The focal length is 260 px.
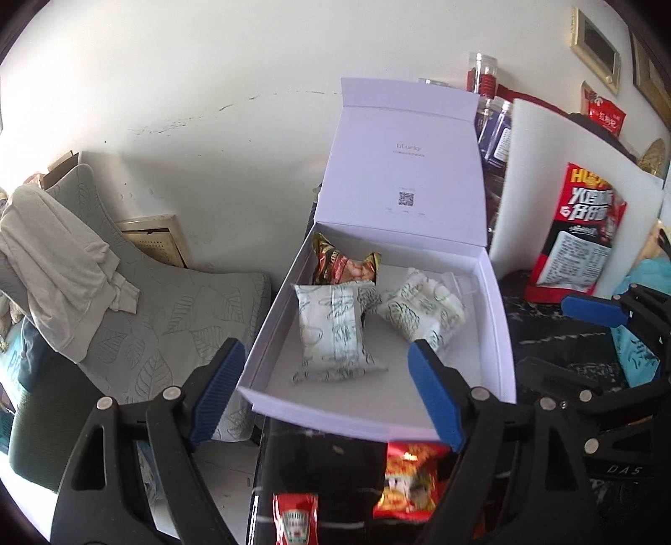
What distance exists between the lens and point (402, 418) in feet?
0.65

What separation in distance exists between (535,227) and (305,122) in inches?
18.13

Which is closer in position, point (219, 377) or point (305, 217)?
point (219, 377)

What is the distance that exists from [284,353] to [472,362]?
197 mm

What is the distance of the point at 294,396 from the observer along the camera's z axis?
217 millimetres

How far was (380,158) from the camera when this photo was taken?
12.94 inches

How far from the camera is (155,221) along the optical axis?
26.29 inches

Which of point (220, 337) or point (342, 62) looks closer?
point (342, 62)

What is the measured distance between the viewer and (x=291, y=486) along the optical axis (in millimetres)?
158

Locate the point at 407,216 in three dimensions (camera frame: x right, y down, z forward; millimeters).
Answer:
(98, -64, 302)

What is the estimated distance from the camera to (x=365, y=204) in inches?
12.38

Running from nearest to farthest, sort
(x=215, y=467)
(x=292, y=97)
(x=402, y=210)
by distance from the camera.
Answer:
(x=402, y=210) < (x=292, y=97) < (x=215, y=467)

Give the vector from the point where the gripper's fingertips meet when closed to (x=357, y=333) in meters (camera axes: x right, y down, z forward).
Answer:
(0.025, 0.020, 0.082)

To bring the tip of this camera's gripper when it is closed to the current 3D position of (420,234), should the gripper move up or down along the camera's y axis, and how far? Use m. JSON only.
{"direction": "up", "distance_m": 0.076}

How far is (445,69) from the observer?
1.158 feet

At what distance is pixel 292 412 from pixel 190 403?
0.425 ft

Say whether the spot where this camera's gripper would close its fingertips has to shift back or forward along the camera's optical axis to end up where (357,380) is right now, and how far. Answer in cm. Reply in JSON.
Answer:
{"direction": "forward", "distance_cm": 9.6}

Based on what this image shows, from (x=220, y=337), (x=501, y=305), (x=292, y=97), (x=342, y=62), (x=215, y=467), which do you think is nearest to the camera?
(x=501, y=305)

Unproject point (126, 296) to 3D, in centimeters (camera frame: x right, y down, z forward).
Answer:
(-55.5, 7.6, 55.1)

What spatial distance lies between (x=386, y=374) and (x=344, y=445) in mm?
80

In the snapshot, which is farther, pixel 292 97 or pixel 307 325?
pixel 292 97

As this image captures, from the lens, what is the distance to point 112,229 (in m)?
0.55

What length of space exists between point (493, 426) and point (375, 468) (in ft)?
0.56

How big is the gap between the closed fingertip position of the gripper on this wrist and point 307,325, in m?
0.10

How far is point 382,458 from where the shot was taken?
174 mm

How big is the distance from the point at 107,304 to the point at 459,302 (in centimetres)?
75.5

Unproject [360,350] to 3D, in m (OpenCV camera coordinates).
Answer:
(0.028, 0.070, 0.210)
